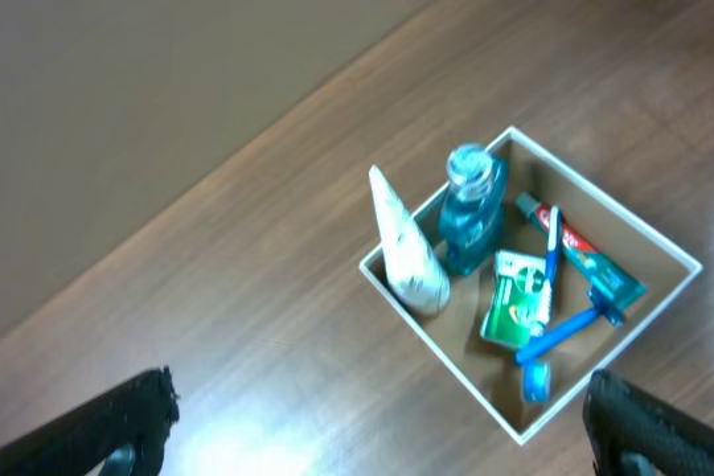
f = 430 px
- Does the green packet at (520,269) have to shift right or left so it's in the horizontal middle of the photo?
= left
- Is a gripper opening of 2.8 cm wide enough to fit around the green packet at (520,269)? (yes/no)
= No.
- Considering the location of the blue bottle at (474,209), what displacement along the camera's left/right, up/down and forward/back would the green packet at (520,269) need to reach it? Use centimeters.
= left: 6.3, then up: 5.2, then back: 8.6
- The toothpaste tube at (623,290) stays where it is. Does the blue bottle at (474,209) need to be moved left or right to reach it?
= right
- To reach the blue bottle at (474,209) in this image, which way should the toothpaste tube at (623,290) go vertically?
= up
